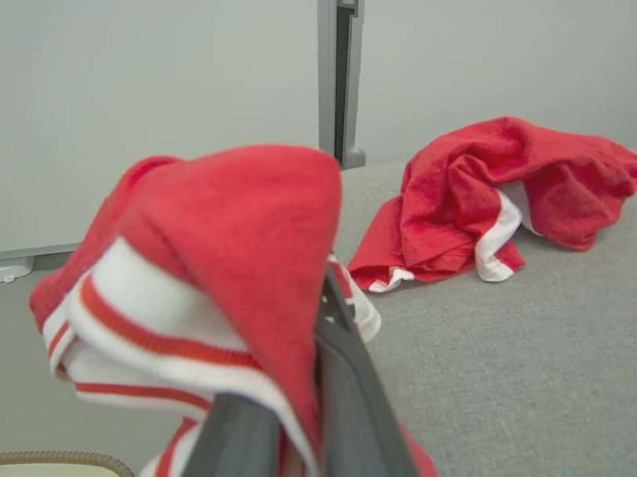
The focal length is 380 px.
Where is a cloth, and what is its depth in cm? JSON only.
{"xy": [506, 175], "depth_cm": 26.4}
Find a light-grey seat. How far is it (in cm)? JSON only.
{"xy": [597, 378], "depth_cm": 21.5}
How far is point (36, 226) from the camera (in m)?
0.764
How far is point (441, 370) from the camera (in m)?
0.232
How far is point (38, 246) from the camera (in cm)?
79.6
